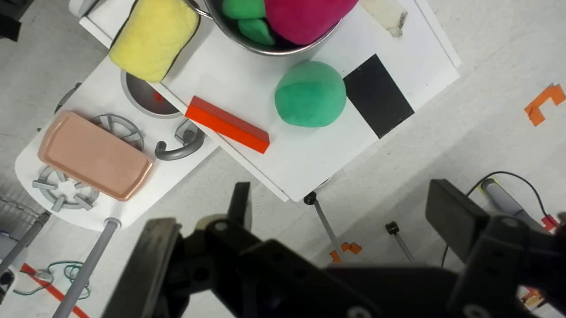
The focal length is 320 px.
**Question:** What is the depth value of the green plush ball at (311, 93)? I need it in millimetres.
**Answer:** about 289 millimetres

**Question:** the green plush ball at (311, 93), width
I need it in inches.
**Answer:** about 2.6 inches

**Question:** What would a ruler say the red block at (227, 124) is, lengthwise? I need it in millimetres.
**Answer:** about 89 millimetres

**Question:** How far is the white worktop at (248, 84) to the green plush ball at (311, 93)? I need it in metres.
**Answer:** about 0.081 metres

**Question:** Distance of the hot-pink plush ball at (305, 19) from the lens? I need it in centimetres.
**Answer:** about 24.4 centimetres

